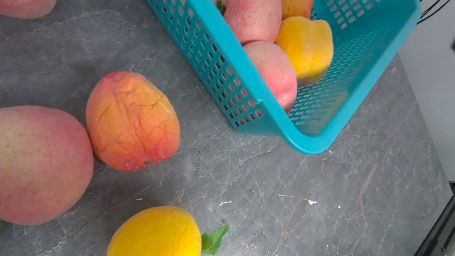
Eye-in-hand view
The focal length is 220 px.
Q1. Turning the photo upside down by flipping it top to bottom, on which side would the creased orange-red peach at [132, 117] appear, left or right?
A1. Left

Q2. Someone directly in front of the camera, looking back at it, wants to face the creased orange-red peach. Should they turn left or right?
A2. Right

